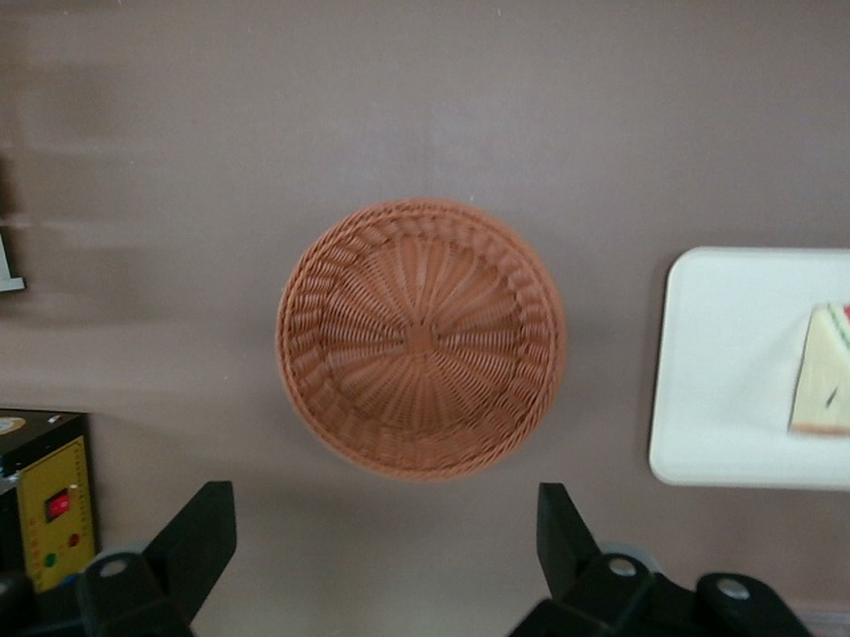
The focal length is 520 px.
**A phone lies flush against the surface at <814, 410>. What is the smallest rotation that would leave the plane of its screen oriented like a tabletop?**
16 degrees.

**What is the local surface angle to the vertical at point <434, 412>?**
90 degrees.

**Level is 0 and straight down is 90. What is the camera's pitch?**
80 degrees.

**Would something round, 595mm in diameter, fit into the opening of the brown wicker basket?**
No.

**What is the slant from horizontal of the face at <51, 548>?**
90 degrees.

